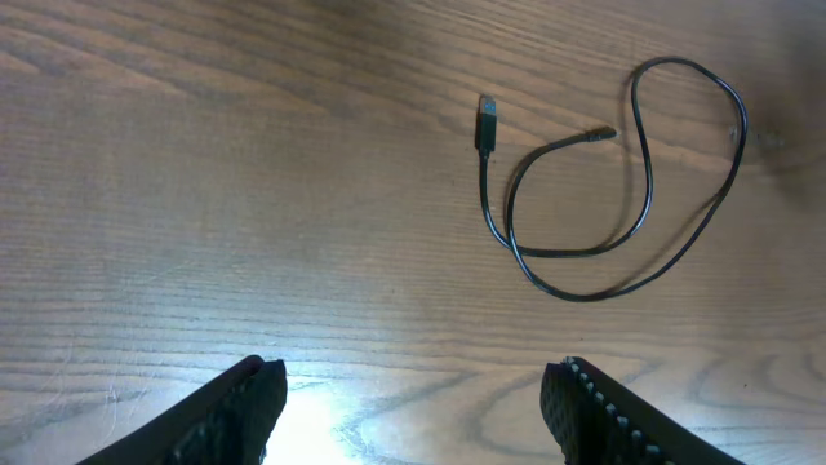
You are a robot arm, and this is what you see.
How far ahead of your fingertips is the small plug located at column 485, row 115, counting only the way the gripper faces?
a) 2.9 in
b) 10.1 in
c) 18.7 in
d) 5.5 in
b)
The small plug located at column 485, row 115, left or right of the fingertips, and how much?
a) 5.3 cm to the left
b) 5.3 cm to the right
b)
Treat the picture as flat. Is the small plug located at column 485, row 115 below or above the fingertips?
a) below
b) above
b)
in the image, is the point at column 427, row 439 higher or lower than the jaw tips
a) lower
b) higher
a)
